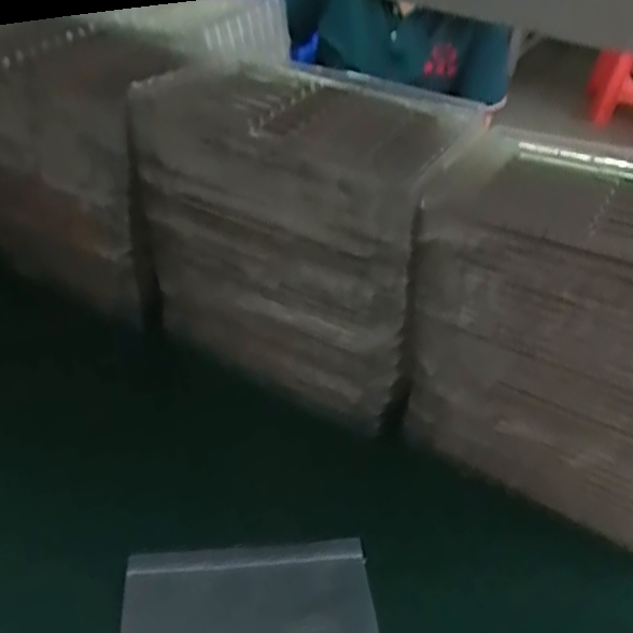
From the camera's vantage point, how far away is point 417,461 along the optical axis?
673 mm

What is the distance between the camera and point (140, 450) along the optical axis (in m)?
0.885

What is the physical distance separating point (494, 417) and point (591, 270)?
0.183 metres

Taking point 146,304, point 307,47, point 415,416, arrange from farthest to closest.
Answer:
1. point 307,47
2. point 146,304
3. point 415,416

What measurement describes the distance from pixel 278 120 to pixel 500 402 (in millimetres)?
305

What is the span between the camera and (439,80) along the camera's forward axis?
1182mm

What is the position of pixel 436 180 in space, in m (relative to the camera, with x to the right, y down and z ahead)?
(0.088, -0.100, 0.503)

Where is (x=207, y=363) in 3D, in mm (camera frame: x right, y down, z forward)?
(-122, 52, 763)

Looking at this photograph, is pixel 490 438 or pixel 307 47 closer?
pixel 490 438

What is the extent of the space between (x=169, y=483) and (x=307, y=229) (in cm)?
49.9

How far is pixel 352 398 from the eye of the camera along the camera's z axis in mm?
663

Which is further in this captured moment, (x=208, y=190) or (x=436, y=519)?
(x=436, y=519)

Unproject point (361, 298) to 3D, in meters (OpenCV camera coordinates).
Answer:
(0.038, -0.015, 0.577)

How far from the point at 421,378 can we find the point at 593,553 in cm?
21.0

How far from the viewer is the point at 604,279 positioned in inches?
18.19

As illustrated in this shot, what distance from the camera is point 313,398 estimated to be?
2.251 ft

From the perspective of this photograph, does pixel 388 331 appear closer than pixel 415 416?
Yes

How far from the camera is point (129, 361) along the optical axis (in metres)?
0.825

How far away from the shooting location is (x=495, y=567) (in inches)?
24.32

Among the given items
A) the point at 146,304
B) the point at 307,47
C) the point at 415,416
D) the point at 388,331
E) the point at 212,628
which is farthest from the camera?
the point at 307,47

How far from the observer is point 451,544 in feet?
2.141

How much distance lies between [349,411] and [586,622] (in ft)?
0.906

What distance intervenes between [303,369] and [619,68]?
6.692 feet
